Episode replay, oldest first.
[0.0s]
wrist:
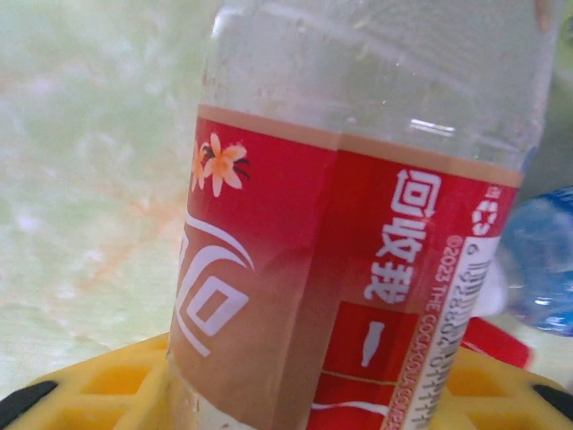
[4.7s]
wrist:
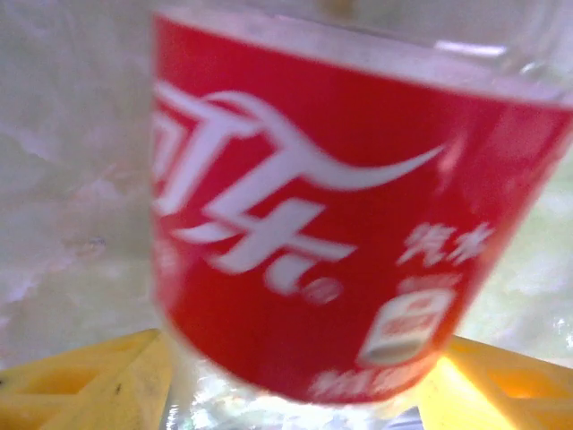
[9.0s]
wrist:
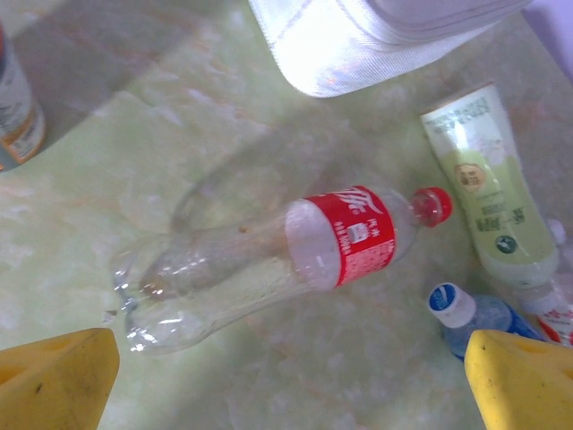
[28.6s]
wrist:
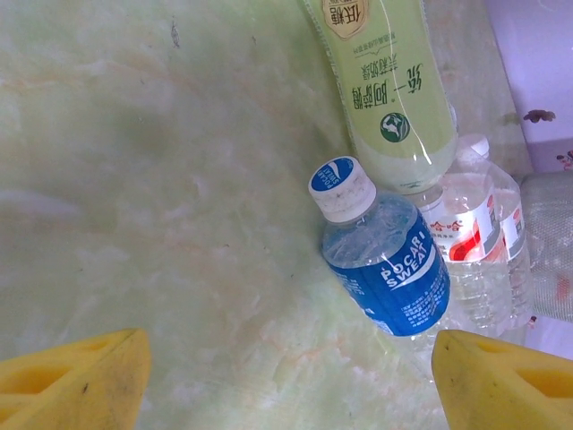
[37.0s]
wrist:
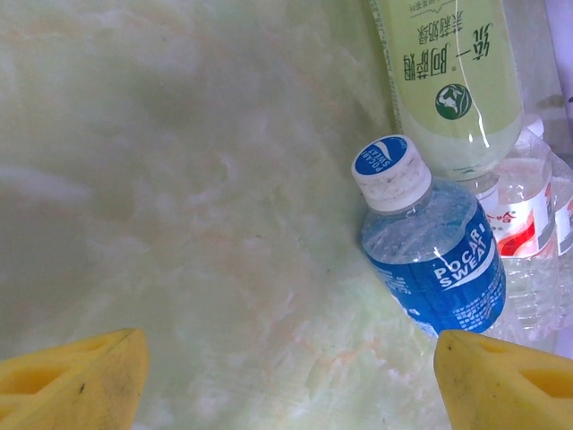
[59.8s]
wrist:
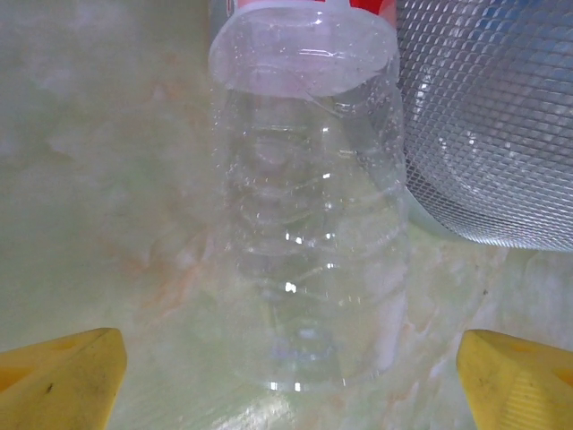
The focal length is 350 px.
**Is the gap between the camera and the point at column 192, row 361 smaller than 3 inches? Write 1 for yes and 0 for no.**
0

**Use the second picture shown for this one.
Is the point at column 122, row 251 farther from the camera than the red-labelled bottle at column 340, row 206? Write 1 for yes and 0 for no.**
1

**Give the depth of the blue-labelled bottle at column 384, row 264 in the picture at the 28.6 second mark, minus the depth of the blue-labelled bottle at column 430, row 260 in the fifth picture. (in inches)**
1.0

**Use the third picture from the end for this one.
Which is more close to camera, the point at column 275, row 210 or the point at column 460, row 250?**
point at column 275, row 210

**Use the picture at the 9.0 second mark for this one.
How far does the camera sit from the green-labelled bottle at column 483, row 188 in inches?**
11.8

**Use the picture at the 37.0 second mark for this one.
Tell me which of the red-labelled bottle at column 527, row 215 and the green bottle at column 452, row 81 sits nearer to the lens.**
green bottle

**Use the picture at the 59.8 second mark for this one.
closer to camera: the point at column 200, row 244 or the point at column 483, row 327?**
point at column 200, row 244

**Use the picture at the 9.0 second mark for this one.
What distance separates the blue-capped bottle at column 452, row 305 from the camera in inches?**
10.6

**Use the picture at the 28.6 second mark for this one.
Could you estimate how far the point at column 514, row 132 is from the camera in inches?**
21.5

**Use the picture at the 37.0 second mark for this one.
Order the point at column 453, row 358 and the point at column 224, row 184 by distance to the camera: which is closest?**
point at column 453, row 358

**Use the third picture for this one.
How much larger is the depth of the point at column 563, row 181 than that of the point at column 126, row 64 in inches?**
8.7

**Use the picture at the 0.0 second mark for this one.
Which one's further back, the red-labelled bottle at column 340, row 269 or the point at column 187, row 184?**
point at column 187, row 184

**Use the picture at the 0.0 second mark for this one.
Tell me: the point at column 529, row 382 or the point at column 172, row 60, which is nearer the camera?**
point at column 529, row 382

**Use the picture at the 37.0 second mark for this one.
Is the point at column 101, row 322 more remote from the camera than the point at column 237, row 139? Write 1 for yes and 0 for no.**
0

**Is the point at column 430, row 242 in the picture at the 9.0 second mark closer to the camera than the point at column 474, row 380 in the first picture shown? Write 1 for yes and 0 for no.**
0

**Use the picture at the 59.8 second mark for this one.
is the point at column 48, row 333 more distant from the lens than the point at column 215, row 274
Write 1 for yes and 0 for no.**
0

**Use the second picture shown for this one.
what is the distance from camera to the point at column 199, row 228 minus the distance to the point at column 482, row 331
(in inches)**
-2.3

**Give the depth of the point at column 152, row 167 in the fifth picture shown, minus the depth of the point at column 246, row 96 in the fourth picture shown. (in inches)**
-2.4

